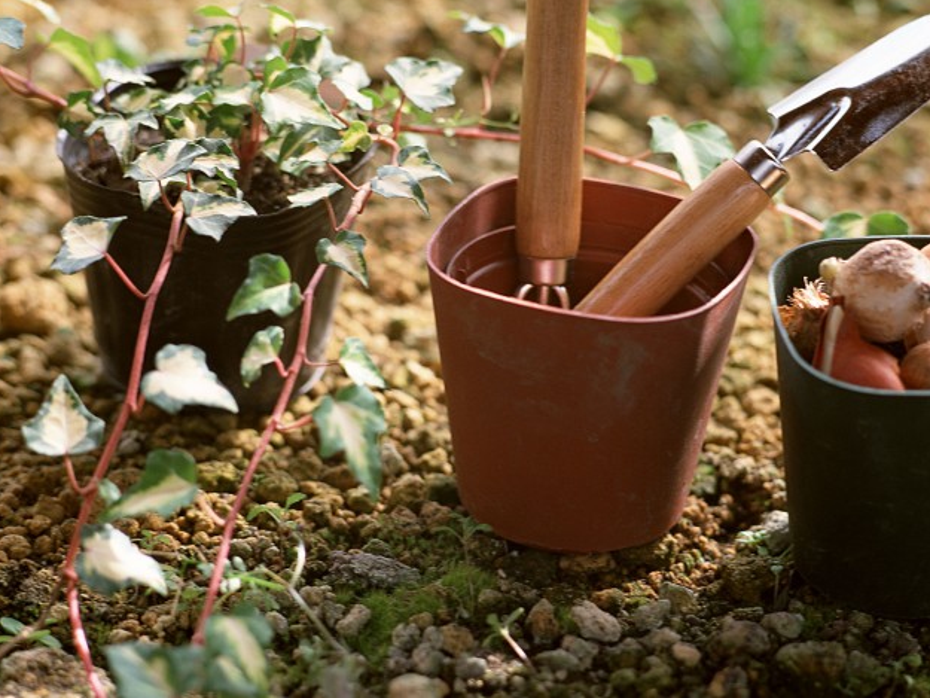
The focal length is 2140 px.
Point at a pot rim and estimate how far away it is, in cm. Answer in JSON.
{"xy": [573, 313], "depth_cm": 77.5}
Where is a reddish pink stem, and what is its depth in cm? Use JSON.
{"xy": [271, 421], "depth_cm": 75.4}
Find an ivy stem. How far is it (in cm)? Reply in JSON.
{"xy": [110, 454], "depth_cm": 74.9}
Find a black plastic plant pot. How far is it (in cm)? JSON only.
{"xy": [917, 469], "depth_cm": 76.1}
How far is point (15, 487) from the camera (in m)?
0.86
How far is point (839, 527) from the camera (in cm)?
78.8
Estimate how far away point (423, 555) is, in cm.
84.4
